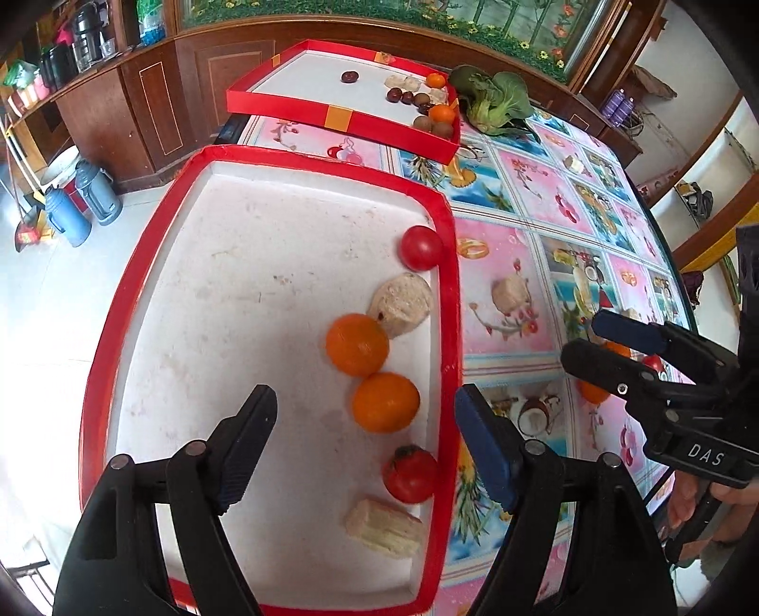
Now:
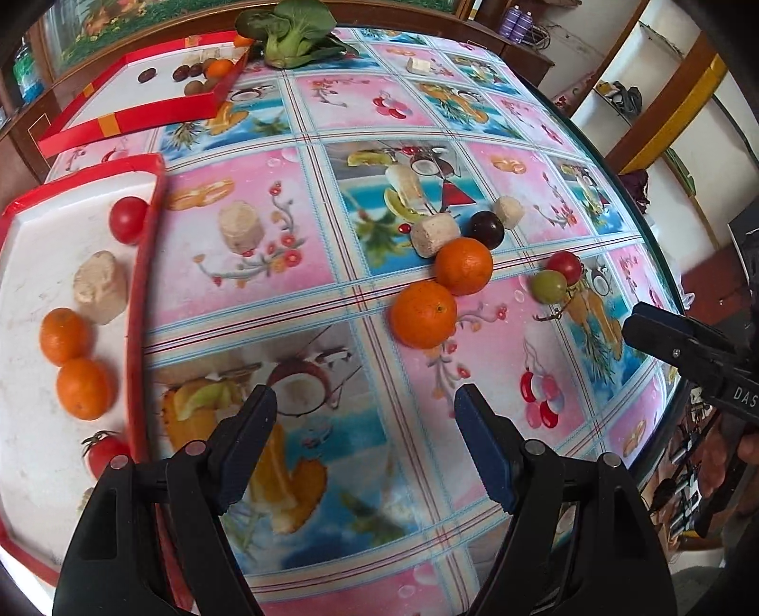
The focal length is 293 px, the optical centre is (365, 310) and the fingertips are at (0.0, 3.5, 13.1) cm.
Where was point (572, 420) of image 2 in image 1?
[638, 464]
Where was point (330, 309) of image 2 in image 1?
[552, 368]
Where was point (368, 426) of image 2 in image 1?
[561, 448]
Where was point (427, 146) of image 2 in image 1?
[591, 254]
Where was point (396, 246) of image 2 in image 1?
[580, 332]
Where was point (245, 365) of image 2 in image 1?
[508, 398]
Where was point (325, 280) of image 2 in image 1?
[549, 348]
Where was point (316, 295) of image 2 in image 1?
[546, 357]
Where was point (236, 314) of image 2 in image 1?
[504, 360]
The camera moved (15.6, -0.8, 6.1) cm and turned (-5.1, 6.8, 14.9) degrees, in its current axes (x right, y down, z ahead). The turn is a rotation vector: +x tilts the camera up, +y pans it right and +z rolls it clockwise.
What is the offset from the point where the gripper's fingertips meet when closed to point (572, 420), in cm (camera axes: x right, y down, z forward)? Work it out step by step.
Match in image 1: (638, 464)
Lens distortion: too large to triangulate
Depth ≈ 16.2 cm
Right of the camera ≈ 15.1 cm
Down from the camera ≈ 8.0 cm
Offset = (right, down, depth) - fingertips = (15.1, 8.0, 16.2) - (0.0, 3.5, 13.1) = (15.1, 4.5, 3.1) cm
Between the fingers? no
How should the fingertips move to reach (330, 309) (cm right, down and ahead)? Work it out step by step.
Match in image 1: (552, 368)
Lens distortion: too large to triangulate
Depth ≈ 16.4 cm
Right of the camera = (x - centre x) × depth / focal length = (330 - 365) × 16.4 / 293 = -2.0 cm
Down from the camera = (y - centre y) × depth / focal length = (309 - 310) × 16.4 / 293 = -0.1 cm
Offset = (right, down, depth) - fingertips = (-2.0, -0.1, 16.4) - (0.0, 3.5, 13.1) = (-2.0, -3.6, 3.3) cm
Between the fingers? no
